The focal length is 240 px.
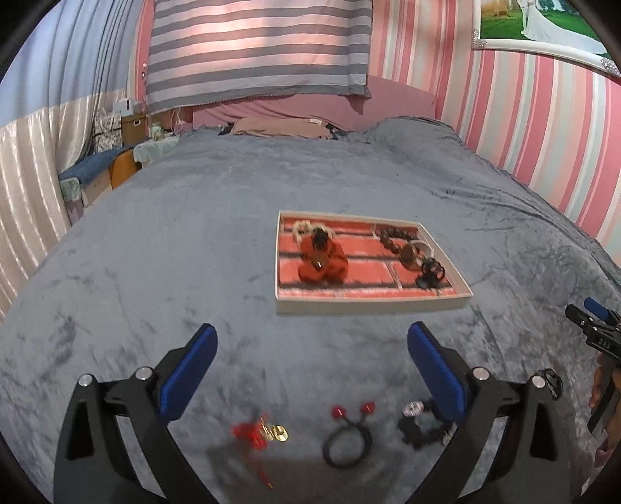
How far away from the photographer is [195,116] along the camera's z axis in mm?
1466

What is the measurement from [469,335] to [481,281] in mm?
173

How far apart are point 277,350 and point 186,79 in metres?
1.943

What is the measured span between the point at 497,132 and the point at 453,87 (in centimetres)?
66.4

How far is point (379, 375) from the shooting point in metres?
0.254

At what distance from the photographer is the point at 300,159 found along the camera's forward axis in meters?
0.942

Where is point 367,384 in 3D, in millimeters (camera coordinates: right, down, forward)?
(66, 151, 244)

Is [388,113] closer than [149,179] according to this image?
No

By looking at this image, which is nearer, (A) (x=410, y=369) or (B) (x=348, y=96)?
(A) (x=410, y=369)

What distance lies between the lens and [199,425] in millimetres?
179

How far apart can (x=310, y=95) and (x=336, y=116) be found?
26.4cm

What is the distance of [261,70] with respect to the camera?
1.324 meters

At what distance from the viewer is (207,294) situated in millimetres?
328

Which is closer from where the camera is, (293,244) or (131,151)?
(293,244)

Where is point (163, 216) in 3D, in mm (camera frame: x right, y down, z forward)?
(-354, -91, 491)

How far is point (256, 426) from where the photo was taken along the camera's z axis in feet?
0.628

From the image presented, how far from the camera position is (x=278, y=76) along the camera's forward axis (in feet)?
4.498

